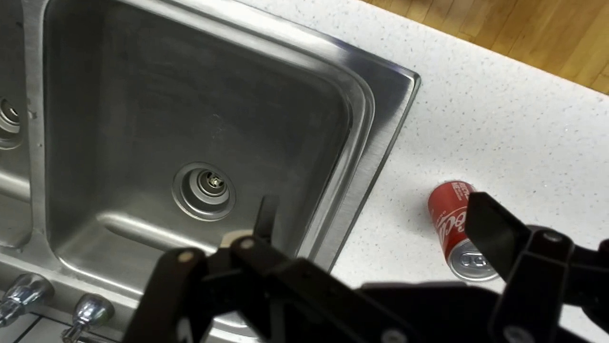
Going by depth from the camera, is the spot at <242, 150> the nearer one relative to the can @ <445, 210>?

No

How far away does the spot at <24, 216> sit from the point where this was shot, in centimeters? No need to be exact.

Approx. 58 centimeters

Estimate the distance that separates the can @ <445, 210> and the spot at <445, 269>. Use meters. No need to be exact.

Approx. 0.13 meters

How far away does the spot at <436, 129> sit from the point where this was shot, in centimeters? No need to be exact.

Approx. 38 centimeters

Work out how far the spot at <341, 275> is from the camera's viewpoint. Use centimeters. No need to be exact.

Approx. 47 centimeters

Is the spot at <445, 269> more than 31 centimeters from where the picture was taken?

Yes

